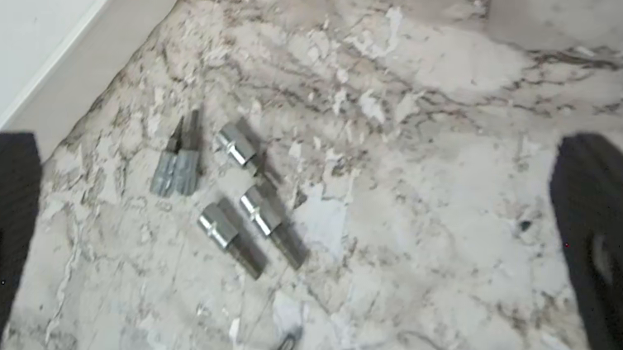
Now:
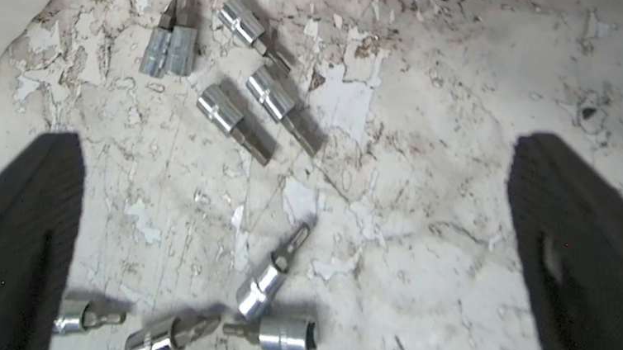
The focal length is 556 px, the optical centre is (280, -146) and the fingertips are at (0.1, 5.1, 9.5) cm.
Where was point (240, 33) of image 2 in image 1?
[235, 155]
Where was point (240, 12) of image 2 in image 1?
[235, 136]
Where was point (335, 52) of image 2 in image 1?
[315, 171]
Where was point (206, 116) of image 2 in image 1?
[206, 233]
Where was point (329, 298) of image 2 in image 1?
out of view
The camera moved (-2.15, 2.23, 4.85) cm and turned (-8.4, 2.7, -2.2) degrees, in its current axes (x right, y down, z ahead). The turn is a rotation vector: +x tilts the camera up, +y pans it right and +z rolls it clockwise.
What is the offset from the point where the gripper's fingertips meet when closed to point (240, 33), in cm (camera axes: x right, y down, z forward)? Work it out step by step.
In image 1: (235, 155)
Lens distortion: small
Without the rotation = (235, 155) rotated by (8.4, -2.7, 2.2) degrees = (203, 56)
Parallax in x = 203 - 240 = -37 px
Pixels from centre = 203 - 280 = -77 px
Depth = (focal length * move right - pixels from centre * move ahead) / parallax = (556 * (-2.15) - (-77) * 4.85) / (-37) = (-1195.4 - (-373.45)) / (-37) = -821.95 / (-37) = 22.2 cm
Right of the camera ~ -1.6 cm
Down from the camera ~ 6.6 cm
From the fingertips = (right, down, depth) - fingertips = (-1.6, 6.6, 22.2) - (0.1, 5.1, 9.5) = (-1.7, 1.5, 12.7) cm
Is that point where the fingertips would close? no
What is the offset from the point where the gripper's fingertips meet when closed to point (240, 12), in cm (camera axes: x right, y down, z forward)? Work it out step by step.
In image 1: (235, 136)
Lens distortion: small
Without the rotation = (235, 136) rotated by (8.4, -2.7, 2.2) degrees = (203, 39)
Parallax in x = 203 - 240 = -37 px
Pixels from centre = 203 - 280 = -77 px
Depth = (focal length * move right - pixels from centre * move ahead) / parallax = (556 * (-2.15) - (-77) * 4.85) / (-37) = (-1195.4 - (-373.45)) / (-37) = -821.95 / (-37) = 22.2 cm
Right of the camera ~ -1.6 cm
Down from the camera ~ 5.8 cm
From the fingertips = (right, down, depth) - fingertips = (-1.6, 5.8, 22.2) - (0.1, 5.1, 9.5) = (-1.7, 0.7, 12.7) cm
Is that point where the fingertips would close? no
